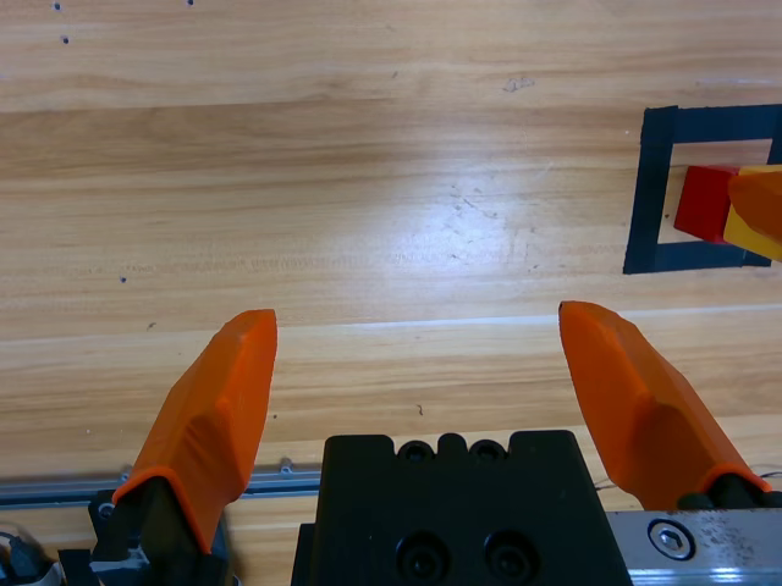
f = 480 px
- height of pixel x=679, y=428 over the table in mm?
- about 223 millimeters
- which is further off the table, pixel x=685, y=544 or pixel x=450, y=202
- pixel x=685, y=544
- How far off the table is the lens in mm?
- about 297 millimeters
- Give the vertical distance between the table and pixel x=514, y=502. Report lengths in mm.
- about 243 millimeters
